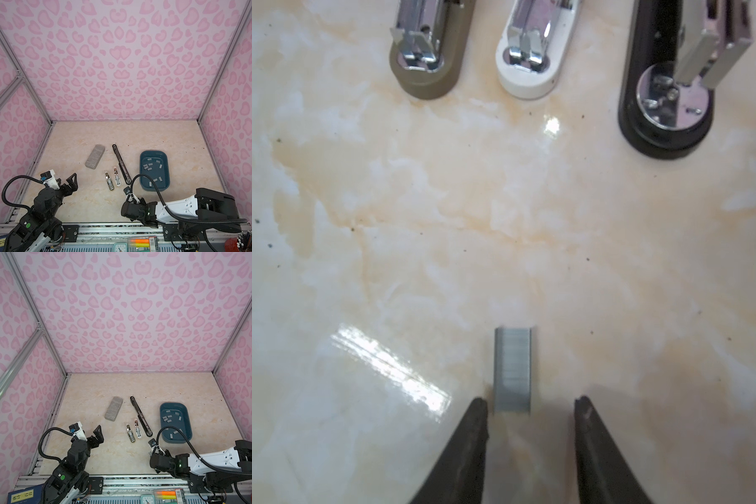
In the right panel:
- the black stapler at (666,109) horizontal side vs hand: right
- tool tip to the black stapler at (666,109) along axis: 6.0 cm
